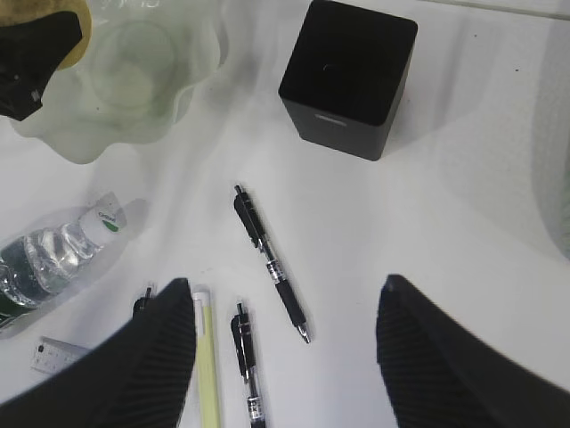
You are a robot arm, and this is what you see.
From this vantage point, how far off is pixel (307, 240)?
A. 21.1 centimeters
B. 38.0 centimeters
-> B.
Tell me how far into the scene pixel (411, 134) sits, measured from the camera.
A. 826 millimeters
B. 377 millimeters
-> B.
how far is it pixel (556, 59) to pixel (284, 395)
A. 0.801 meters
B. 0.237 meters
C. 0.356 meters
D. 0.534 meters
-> C.
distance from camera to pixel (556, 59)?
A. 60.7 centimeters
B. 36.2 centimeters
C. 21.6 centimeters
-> B.
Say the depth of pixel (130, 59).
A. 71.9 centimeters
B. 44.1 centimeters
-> B.
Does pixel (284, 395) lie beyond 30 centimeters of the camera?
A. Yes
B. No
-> A.
